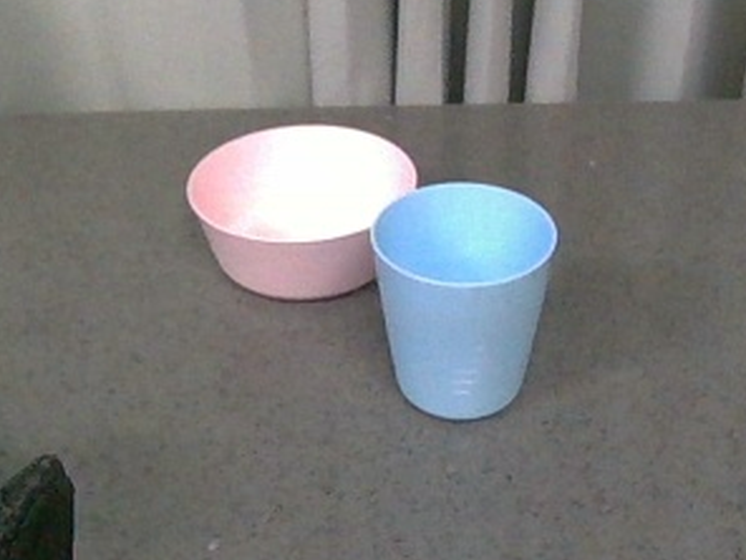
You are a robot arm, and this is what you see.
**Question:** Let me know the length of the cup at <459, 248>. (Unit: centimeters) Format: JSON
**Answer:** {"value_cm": 10.5}

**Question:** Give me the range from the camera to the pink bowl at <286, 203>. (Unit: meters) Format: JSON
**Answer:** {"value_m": 0.576}

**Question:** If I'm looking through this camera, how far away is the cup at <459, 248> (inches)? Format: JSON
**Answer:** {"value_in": 17.9}

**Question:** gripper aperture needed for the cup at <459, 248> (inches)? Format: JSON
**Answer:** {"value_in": 2.6}

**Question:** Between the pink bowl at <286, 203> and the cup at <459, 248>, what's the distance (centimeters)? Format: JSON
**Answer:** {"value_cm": 15.4}

